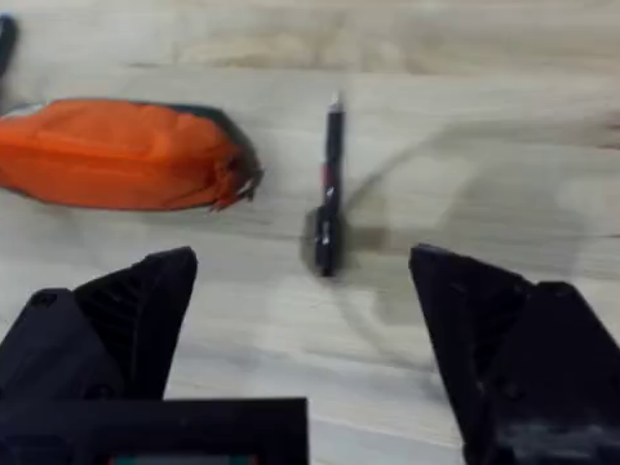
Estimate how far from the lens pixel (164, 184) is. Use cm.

around 31.8 cm

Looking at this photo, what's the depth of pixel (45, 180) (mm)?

around 335 mm

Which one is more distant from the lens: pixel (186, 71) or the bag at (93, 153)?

pixel (186, 71)

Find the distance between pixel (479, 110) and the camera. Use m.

around 0.342 m

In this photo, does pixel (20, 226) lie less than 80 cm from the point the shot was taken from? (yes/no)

yes

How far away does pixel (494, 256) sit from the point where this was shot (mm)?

around 350 mm

